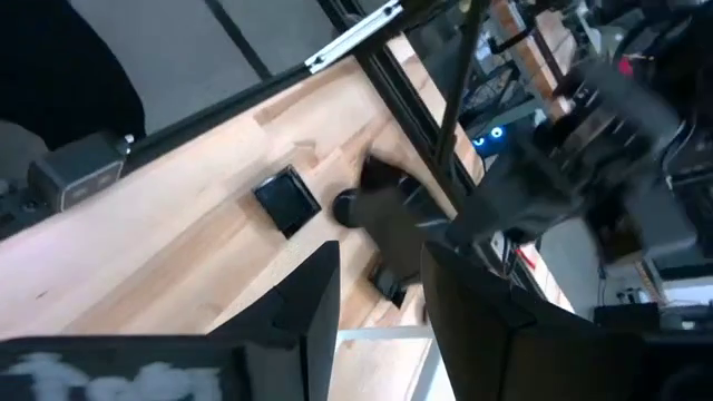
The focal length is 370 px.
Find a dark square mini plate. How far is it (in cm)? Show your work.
Location: (283, 195)
Opposite edges: (271, 177), (304, 224)
Apparent span = √((304 - 271)² + (224 - 177)²) = 57 px
Physical span ≈ 6.1 cm
Distance from the camera = focal length × physical span / apparent span = 370 × 6.1 / 57 = 39.6 cm
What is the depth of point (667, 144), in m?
0.167
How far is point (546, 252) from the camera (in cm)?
289.7
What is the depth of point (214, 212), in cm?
33.9
